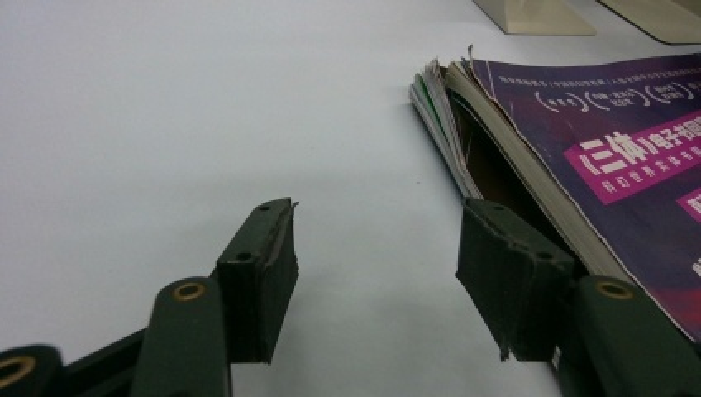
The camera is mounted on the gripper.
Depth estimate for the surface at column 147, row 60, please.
0.18 meters.
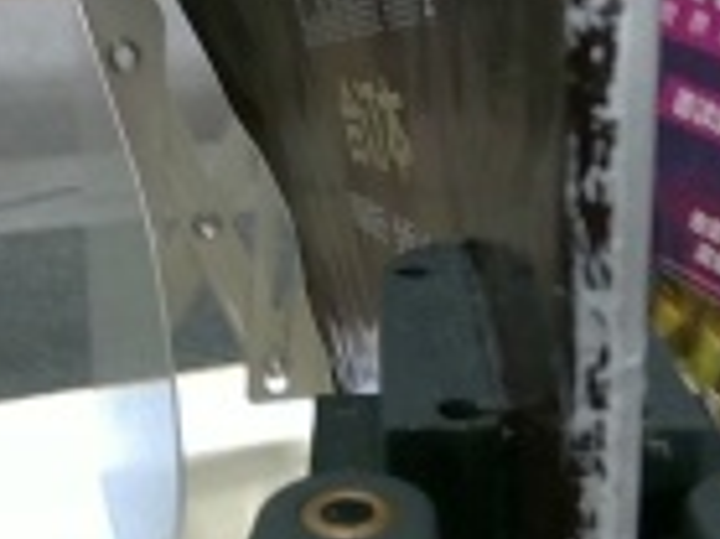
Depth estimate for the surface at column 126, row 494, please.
0.37 meters.
